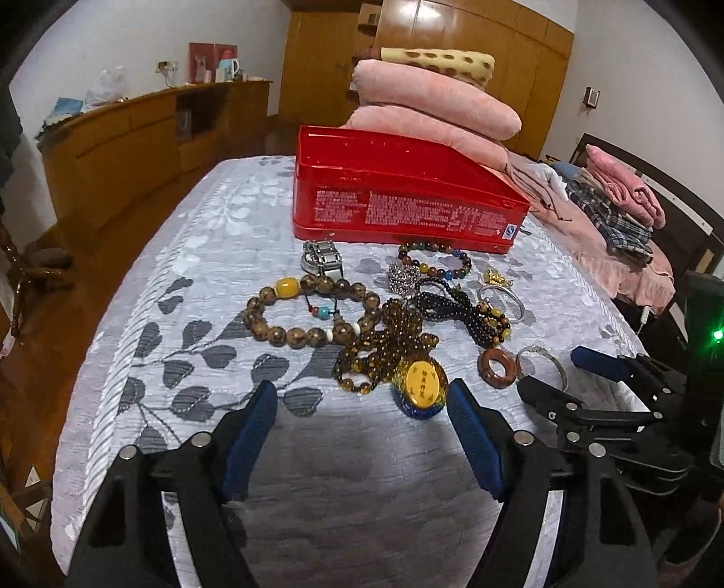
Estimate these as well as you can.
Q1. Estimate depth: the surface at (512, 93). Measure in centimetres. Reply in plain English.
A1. The camera is 228.4 cm from the surface at (512, 93).

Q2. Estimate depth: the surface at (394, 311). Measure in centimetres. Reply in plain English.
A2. The camera is 17.6 cm from the surface at (394, 311).

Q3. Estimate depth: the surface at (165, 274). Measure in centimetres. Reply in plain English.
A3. The camera is 18.0 cm from the surface at (165, 274).

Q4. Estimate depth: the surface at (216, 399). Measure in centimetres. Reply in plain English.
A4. The camera is 12.2 cm from the surface at (216, 399).

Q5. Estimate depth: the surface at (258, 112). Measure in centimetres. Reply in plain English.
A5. The camera is 213.5 cm from the surface at (258, 112).

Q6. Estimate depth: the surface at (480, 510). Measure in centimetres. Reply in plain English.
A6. The camera is 9.7 cm from the surface at (480, 510).

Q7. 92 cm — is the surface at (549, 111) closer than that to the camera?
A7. No

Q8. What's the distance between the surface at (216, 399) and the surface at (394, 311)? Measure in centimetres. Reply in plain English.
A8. That's roughly 11.7 cm.

